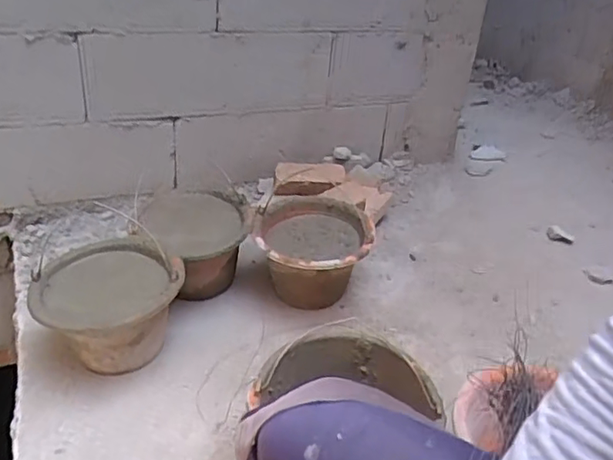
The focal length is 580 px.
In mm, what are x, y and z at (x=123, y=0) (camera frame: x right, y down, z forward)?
(-390, -491, 1257)

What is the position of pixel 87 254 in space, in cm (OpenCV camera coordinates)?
(-41.3, 4.6, 111.1)

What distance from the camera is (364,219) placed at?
120.9cm

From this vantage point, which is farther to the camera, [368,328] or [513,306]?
[513,306]

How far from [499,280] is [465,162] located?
0.634 metres

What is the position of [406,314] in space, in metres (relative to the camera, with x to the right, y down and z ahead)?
(0.214, 0.179, 1.233)

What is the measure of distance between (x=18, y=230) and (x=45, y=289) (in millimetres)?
481

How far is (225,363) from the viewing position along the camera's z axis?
1085 mm

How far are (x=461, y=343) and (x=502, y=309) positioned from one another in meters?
0.166

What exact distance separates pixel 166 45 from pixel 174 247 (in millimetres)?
529

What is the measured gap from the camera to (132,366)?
41.08 inches

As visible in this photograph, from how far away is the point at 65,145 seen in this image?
139.6 centimetres

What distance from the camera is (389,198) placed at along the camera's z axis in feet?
5.117

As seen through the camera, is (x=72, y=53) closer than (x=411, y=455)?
No

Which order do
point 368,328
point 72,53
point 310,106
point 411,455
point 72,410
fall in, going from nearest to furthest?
1. point 411,455
2. point 72,410
3. point 368,328
4. point 72,53
5. point 310,106

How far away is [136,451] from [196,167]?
2.647ft

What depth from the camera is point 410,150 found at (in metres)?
1.781

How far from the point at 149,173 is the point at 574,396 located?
1323mm

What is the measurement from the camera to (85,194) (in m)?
1.470

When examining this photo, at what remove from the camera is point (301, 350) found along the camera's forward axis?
2.713ft

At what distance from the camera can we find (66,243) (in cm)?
138.5

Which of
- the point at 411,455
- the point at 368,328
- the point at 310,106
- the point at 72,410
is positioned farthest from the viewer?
the point at 310,106

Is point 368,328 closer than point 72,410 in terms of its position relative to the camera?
No
